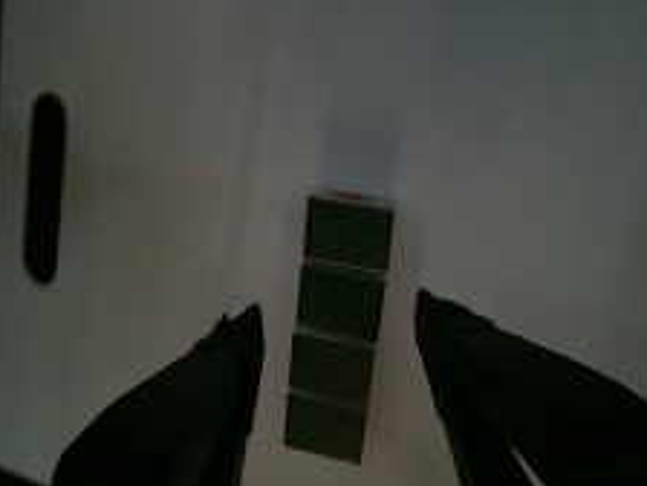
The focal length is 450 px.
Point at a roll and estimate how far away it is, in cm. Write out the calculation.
Pixel: (336, 319)
Endpoints: (300, 320), (377, 329)
Size in pixels = √((377 - 300)² + (329 - 320)²) = 78 px
Physical size ≈ 3.4 cm
Depth = focal length × physical size / size in pixels = 450 × 3.4 / 78 = 19.6 cm
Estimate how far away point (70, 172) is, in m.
0.226
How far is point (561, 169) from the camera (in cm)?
19.7
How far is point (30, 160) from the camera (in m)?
0.229
